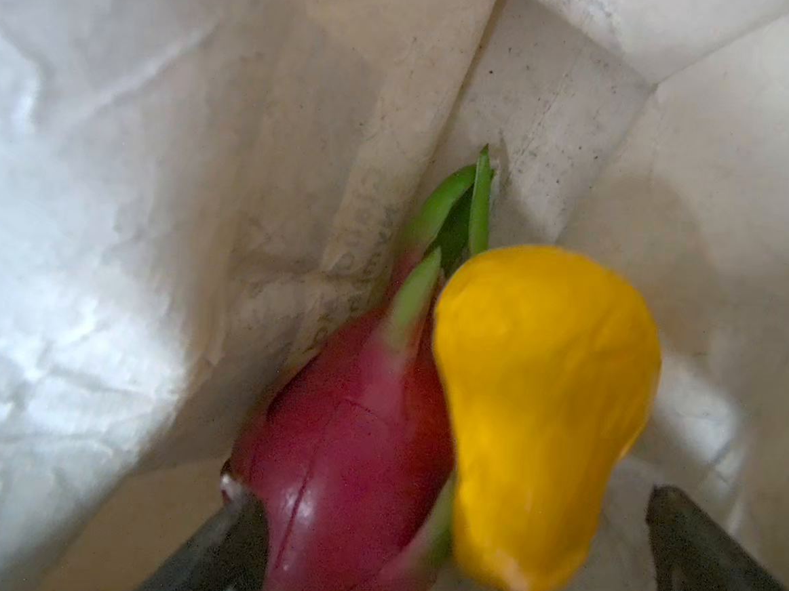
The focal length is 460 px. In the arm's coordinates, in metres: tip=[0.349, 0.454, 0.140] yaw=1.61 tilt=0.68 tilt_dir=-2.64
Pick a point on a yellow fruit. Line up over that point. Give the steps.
Yellow fruit: at (541, 416)
Spot straight below the gripper: (470, 493)
Gap right in the image ≈ 0.017 m
Gap up in the image ≈ 0.016 m
Image right, in the arm's axes = (cos(yaw), sin(yaw)) = (cos(1.61), sin(1.61)) = (-0.039, 0.999)
Image up, in the arm's axes = (-sin(yaw), cos(yaw)) = (-0.999, -0.039)
Move = gap right × image right + gap up × image up = 0.017 × (-0.039, 0.999) + 0.016 × (-0.999, -0.039) = (-0.017, 0.016) m
Target = tip + move = (0.349, 0.454) + (-0.017, 0.016) = (0.332, 0.470) m
Length of the move = √((-0.017)² + 0.016²) = 0.023 m
Lined up to begin with (within 0.02 m)? 0.023 ≥ 0.02, so no
